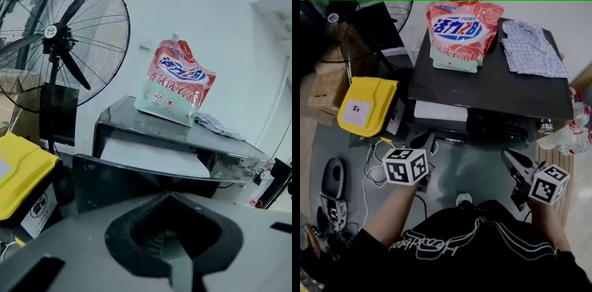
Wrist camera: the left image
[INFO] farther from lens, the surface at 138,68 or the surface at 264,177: The surface at 138,68.
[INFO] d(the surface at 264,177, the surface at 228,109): 932 mm.
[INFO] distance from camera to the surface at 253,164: 223 mm.
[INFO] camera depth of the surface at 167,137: 160 mm.
